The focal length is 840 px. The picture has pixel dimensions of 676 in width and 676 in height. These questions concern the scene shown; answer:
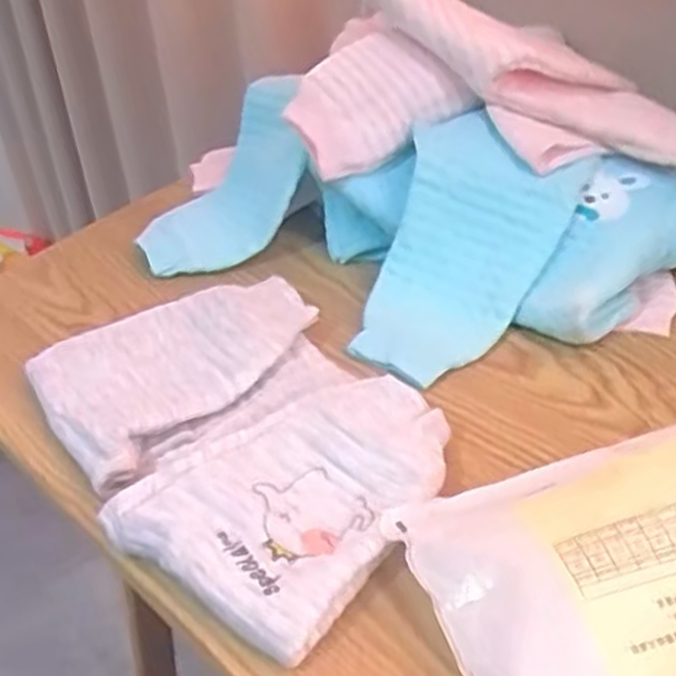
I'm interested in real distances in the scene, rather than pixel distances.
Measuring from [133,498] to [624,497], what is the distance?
9.73 inches

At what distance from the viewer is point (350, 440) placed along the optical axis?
0.477 metres

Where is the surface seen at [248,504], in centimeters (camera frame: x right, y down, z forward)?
(-4.8, 8.9, 44.4)

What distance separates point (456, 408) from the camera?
53.6 centimetres

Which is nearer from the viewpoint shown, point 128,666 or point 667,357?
point 667,357

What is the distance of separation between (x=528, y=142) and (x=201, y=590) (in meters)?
0.389

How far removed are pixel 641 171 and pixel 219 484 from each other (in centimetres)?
39.7

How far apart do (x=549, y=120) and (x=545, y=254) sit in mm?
104

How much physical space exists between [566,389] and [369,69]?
271mm

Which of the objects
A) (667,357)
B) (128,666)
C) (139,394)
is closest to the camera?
(139,394)

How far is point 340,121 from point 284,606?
36.9 centimetres

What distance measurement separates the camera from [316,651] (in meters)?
0.403

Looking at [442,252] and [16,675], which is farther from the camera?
[16,675]

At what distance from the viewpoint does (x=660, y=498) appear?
403 millimetres

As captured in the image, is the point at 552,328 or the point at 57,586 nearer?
the point at 552,328

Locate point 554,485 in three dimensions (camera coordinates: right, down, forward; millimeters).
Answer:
(108, 74, 428)

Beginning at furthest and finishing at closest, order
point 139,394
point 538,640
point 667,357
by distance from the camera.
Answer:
point 667,357 > point 139,394 > point 538,640

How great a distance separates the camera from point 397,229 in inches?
24.52

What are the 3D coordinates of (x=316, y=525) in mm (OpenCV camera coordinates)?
(-11, 98, 439)

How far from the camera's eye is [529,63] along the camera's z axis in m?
0.604

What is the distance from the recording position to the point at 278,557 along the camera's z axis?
42.3 cm

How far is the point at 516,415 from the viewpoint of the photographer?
1.748 feet

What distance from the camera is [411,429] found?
484 mm
